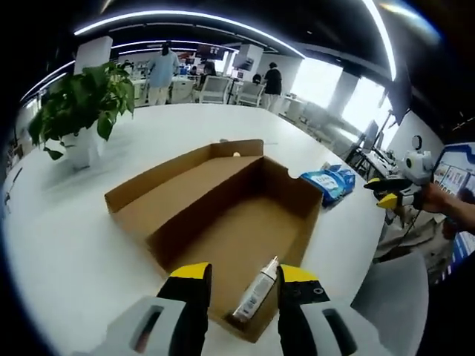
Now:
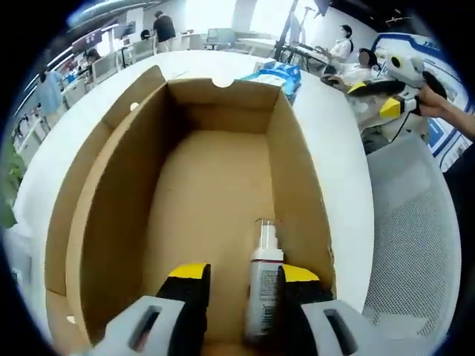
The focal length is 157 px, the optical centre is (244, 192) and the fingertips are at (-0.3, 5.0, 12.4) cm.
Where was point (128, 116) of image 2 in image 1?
[230, 159]
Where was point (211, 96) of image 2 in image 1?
[284, 179]
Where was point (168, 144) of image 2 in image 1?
[243, 194]
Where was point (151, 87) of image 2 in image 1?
[253, 153]
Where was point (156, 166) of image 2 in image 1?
[229, 202]
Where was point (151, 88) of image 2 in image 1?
[252, 154]
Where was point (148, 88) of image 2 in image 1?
[250, 152]
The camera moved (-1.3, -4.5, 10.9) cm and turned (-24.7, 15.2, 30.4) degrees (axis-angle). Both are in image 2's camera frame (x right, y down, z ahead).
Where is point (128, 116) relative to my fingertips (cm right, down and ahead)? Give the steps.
Same point in image 1: (230, 159)
Lens distortion: too large to triangulate
Depth by eye ~ 15.5 cm
Right of the camera ~ -16.3 cm
Down from the camera ~ -10.8 cm
Offset = (right, down, depth) - fingertips = (-16.3, -10.8, 15.5) - (-0.3, 5.0, 12.4) = (-16.0, -15.8, 3.1) cm
Is that point where the fingertips would close? no
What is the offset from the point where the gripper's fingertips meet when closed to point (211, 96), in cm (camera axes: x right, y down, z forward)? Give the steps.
Same point in image 1: (284, 179)
Lens distortion: too large to triangulate
Depth by eye ~ 17.6 cm
Right of the camera ~ -4.3 cm
Down from the camera ~ -12.8 cm
Offset = (right, down, depth) - fingertips = (-4.3, -12.8, 17.6) - (-0.3, 5.0, 12.4) = (-4.0, -17.8, 5.2) cm
Is that point where the fingertips would close? no
